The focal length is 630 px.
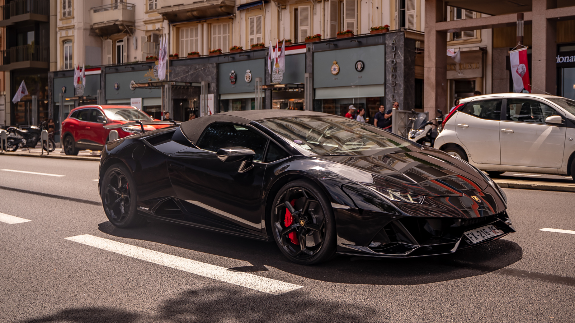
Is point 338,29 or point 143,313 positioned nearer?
point 143,313

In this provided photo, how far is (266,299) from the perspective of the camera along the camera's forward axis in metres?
4.06

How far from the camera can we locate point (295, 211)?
4869 millimetres

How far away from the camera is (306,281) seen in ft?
14.7

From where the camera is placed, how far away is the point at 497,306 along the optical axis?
3.75 meters

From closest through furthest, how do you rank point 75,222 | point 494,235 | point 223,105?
point 494,235, point 75,222, point 223,105

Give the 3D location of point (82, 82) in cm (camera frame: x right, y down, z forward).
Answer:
(-1219, -473, 3822)

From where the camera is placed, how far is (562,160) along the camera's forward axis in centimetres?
1040

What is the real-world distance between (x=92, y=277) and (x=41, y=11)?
41.1 metres

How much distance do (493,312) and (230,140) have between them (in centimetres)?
289

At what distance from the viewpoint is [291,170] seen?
4.92 m

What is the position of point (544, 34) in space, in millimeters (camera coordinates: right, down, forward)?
(7310, -3602, 17713)

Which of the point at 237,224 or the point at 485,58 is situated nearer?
the point at 237,224

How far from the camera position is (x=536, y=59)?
1802cm

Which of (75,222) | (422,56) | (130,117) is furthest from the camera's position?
(422,56)

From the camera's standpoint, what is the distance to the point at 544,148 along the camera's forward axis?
10.6 m

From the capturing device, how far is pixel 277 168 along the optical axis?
507 centimetres

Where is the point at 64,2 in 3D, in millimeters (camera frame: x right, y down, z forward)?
(-14010, -10008, 40469)

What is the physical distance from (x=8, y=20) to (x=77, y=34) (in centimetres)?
704

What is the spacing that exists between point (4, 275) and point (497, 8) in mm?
20179

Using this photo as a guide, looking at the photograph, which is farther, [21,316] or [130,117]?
[130,117]

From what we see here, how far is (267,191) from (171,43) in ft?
102

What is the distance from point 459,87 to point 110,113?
1310 cm
